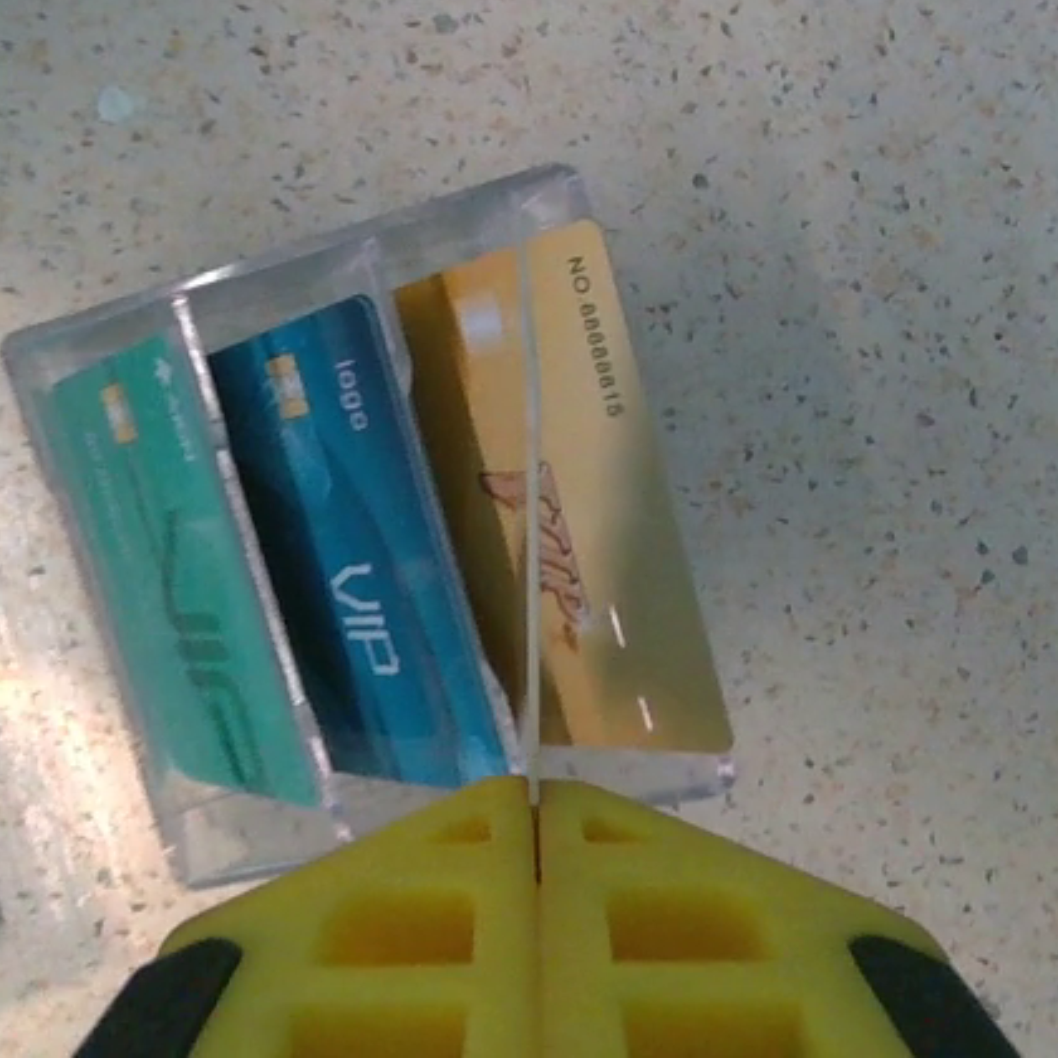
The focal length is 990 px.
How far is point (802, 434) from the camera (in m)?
0.216
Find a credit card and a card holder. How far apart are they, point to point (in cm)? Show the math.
Credit card: pixel (127, 421), depth ≈ 18.2 cm
Card holder: pixel (283, 439), depth ≈ 17.7 cm
Gap in the image plane ≈ 3.0 cm
Depth gap = 18.2 - 17.7 = 0.5 cm
Total distance = √(gap in the image plane² + depth gap²) = √(3.0² + 0.5²) = 3.0 cm
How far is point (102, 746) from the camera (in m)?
0.219
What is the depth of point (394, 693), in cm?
17.6
